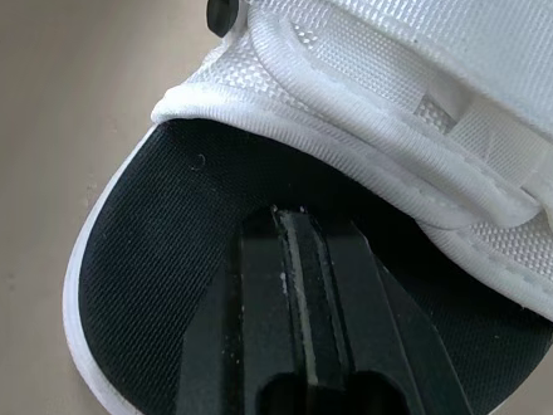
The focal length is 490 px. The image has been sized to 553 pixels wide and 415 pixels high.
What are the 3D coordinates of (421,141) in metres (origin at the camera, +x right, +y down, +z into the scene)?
(0.025, -0.011, 0.086)

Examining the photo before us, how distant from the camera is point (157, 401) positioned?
0.09 metres

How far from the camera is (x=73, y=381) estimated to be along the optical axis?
93mm

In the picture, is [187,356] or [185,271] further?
[185,271]

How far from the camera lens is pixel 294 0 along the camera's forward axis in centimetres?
8.2

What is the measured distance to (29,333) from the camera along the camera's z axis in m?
0.09

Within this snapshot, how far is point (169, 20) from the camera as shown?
0.14 m

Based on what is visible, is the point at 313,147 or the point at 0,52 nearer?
the point at 313,147

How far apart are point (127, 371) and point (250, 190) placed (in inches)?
1.59

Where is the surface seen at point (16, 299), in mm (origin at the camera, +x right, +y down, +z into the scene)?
(-52, 18, 96)

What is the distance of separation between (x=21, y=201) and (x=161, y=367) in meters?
0.05

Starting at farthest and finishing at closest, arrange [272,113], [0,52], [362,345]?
[0,52], [272,113], [362,345]

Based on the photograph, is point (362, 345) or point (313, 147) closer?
point (362, 345)

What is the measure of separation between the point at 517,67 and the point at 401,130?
0.073 feet

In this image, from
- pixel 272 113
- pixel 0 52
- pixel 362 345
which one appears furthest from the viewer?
pixel 0 52

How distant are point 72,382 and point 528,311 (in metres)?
0.09

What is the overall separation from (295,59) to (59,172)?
0.06m

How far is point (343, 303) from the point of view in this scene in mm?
65

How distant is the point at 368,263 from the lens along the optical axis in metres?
0.07

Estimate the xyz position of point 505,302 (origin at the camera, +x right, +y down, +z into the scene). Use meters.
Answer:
(0.046, 0.019, 0.102)

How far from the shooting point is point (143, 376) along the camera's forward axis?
0.09 m

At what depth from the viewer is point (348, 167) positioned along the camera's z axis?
0.300 feet

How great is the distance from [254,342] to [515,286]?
0.06 m
